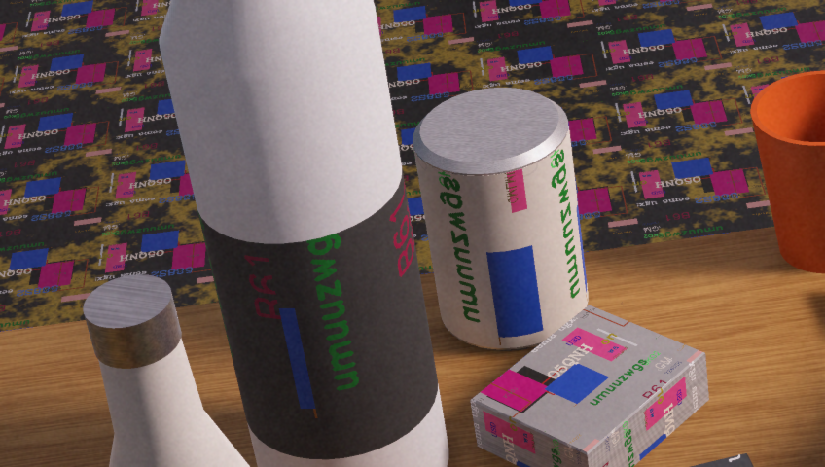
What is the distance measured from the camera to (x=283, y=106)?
0.837 metres

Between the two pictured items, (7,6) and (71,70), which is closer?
(71,70)

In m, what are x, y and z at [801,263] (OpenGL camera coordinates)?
(0.193, -0.015, -1.067)

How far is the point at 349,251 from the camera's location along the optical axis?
2.891 ft

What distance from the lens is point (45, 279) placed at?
2495 millimetres

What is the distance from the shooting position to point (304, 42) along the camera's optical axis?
831 mm

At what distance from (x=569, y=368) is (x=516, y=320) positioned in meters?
0.057

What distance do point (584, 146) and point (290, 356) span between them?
1.691 m

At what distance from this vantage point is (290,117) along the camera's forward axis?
84.0cm

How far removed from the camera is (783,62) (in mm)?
2666

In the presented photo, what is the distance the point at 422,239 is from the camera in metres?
2.455

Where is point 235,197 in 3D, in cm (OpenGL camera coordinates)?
(-7.1, 1.4, -86.6)

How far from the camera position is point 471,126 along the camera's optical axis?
1.014 metres

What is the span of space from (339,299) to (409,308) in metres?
0.042

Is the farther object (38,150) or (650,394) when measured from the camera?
(38,150)

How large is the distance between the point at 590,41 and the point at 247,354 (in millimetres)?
1904

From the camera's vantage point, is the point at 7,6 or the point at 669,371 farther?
the point at 7,6
